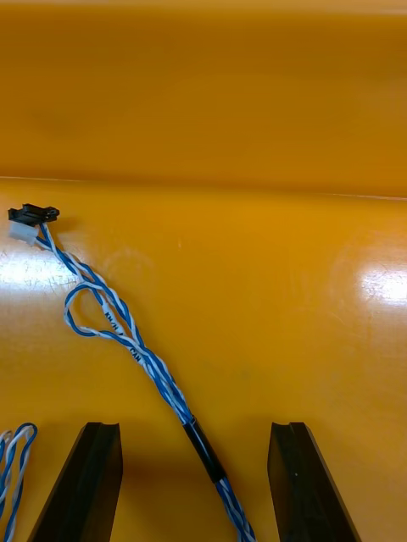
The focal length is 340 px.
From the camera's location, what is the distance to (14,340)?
0.113 metres

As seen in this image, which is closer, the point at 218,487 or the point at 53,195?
the point at 218,487

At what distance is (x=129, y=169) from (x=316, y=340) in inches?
3.40

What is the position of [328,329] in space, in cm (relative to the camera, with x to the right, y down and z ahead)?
(4.4, 1.9, 11.2)

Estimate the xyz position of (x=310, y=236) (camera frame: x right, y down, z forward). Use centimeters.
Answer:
(4.0, -1.2, 11.6)

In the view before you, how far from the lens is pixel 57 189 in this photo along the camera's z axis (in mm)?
122

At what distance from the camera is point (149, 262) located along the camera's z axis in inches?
4.58

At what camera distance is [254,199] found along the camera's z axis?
0.119 metres

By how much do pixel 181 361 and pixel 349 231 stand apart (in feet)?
0.240

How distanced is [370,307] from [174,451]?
80 mm

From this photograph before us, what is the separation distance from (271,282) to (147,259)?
0.143 feet

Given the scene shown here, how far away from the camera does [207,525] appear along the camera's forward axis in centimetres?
10.2

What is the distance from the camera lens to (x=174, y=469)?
0.344ft

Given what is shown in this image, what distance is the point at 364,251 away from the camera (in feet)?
0.378

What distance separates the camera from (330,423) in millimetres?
107

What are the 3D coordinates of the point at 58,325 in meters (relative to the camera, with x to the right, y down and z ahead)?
(-0.047, 0.019, 0.113)

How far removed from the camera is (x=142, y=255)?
117 millimetres

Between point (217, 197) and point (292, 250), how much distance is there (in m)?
0.032

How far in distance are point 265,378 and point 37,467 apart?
0.079 meters
